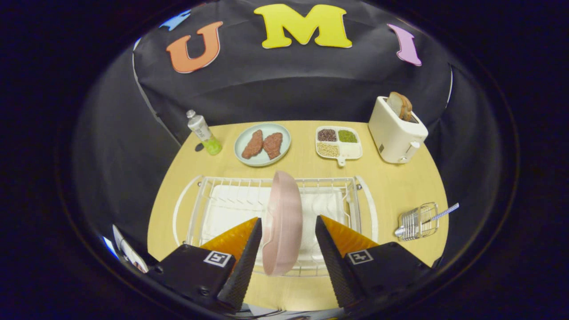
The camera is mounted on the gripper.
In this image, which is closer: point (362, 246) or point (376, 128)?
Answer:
The nearer one is point (362, 246).
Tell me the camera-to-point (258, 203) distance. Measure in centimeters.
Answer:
36.3 centimeters.
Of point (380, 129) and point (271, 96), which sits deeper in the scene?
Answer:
That would be point (271, 96).
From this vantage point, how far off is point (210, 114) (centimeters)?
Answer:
It's 62.5 centimeters away.
